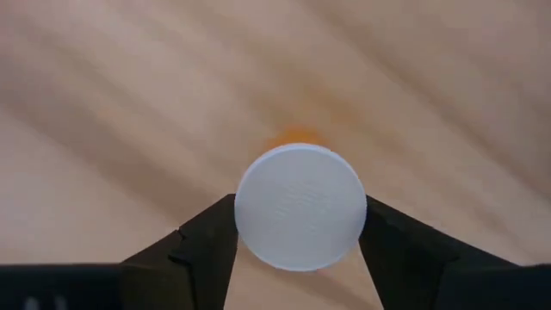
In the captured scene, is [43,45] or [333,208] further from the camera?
[43,45]

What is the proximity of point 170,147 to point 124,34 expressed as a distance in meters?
0.065

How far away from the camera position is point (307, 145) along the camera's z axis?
9.1 centimetres

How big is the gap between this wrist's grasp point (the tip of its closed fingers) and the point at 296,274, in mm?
95

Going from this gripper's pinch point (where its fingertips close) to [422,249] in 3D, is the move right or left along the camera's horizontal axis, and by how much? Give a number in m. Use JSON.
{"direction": "right", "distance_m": 0.024}

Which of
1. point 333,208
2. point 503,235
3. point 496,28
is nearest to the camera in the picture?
point 333,208

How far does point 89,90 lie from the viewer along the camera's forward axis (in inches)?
6.22

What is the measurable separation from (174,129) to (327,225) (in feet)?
0.356

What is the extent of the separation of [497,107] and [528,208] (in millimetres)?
66

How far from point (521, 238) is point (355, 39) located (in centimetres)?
15.6

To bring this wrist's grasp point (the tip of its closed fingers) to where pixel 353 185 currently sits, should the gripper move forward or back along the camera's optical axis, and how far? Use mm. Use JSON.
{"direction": "back", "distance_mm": 18}

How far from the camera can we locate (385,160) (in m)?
0.159

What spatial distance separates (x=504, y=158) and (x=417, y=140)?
0.165 feet

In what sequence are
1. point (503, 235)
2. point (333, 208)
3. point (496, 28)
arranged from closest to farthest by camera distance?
point (333, 208)
point (496, 28)
point (503, 235)

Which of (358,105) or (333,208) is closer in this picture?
(333,208)

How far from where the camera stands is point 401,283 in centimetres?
7.4

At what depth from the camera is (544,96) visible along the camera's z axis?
14.4 centimetres

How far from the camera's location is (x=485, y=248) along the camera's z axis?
171mm

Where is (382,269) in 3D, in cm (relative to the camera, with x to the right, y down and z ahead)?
(3.3, 3.4, 8.3)

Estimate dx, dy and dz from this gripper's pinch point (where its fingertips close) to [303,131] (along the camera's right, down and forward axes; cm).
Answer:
(0.6, -3.3, 4.8)

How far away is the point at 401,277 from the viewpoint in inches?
2.90

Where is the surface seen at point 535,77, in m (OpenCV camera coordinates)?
(0.135, -0.041, 0.142)

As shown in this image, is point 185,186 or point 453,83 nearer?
point 453,83

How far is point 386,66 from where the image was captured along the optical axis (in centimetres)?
14.5

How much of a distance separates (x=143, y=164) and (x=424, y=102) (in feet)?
0.538

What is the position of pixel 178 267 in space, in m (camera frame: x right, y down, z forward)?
(-0.019, 0.022, 0.055)

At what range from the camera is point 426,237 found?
6.9 centimetres
